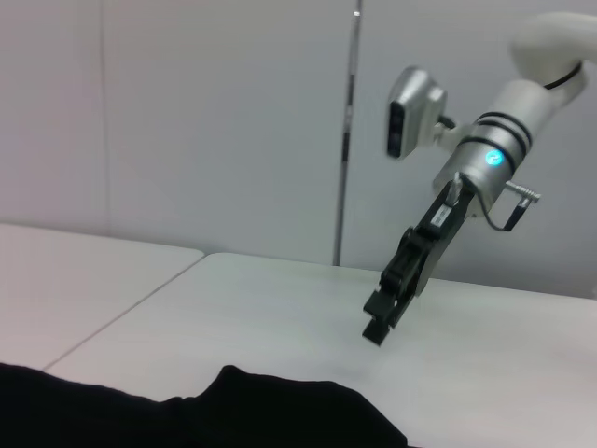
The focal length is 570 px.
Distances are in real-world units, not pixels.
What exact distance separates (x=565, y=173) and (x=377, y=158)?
246 millimetres

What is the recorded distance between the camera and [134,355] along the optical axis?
0.56 meters

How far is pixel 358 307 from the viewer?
0.70 m

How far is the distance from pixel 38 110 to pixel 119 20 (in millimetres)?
199

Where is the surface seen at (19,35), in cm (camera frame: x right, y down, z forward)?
(-41.4, -29.2, 87.1)

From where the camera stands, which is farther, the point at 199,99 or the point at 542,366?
the point at 199,99

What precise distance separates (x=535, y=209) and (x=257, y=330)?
0.42 metres

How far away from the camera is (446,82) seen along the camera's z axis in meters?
0.76

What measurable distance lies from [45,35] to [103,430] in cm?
66.0

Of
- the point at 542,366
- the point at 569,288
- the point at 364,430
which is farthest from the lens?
the point at 569,288

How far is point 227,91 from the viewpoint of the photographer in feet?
2.71

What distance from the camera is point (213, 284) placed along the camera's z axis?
0.75m

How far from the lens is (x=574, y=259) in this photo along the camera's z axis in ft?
2.57

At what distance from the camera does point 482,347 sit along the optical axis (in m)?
0.61

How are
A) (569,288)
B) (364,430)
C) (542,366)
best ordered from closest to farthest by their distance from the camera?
(364,430) → (542,366) → (569,288)

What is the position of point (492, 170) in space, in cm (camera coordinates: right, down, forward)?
(17.1, -4.9, 49.0)

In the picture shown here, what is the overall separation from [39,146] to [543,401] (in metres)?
0.80

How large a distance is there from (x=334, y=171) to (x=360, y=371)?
0.35 m

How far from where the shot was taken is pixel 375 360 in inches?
22.50

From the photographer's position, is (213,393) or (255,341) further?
(255,341)

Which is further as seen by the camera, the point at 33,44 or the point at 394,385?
the point at 33,44

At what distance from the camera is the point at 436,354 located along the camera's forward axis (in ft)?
1.95

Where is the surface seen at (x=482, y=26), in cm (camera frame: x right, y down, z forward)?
(24.3, -25.5, 73.1)
